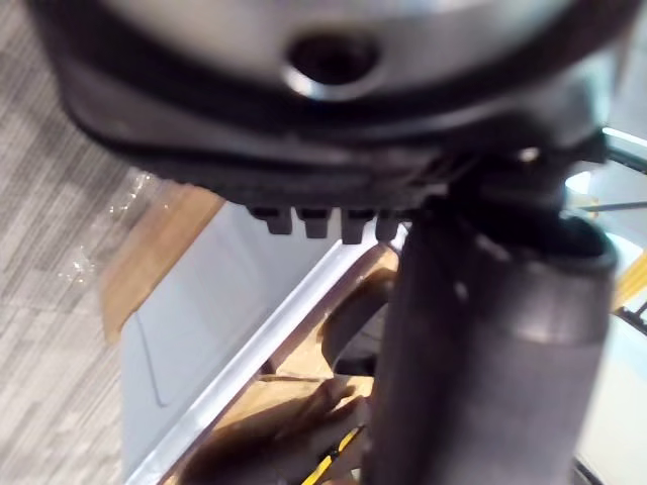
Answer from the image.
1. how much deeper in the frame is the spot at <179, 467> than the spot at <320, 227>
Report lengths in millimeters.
352 mm
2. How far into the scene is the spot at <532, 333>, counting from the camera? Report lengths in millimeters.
43 mm
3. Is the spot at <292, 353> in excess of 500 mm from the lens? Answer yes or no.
no
